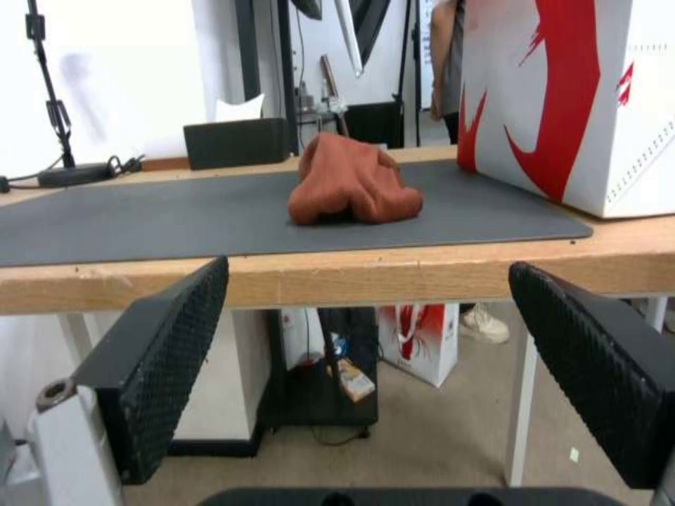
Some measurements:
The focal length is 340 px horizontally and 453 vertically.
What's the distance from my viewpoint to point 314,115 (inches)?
approx. 80.0 inches
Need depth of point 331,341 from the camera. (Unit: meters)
approx. 1.234 meters
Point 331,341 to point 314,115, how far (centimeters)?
approx. 117.3 centimeters
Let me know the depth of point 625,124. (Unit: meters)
approx. 0.266 meters
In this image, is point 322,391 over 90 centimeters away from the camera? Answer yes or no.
yes
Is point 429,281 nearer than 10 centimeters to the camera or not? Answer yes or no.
no
